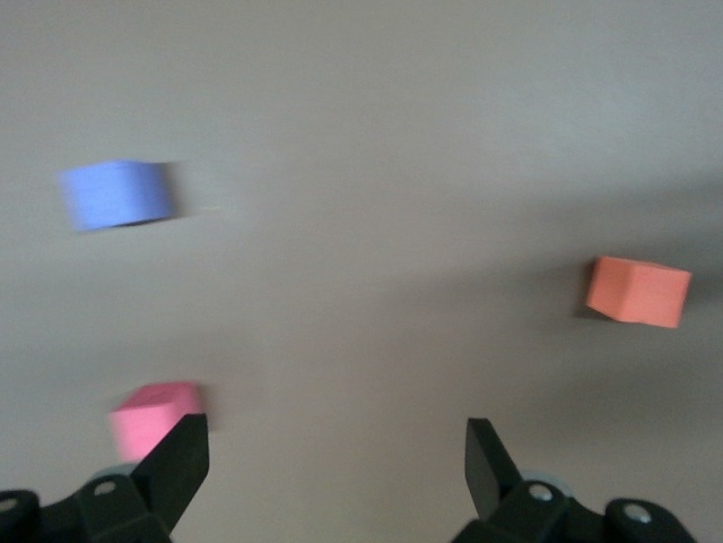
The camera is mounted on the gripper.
The horizontal offset in the image from the tool tip to the orange block is 0.28 meters right.
The side offset from the fingertips to the purple-blue cube near (116, 192) works out to 0.23 meters left.
Projected onto the approach axis, the distance from the fingertips to the purple-blue cube near (116, 192) comes to 0.26 meters.
The pinkish-red cube near (141, 421) lies ahead of the gripper tips, along the gripper axis, by 0.29 meters.
I need to move sideways to line up with the pinkish-red cube near (141, 421), and the move is 0.23 meters left.
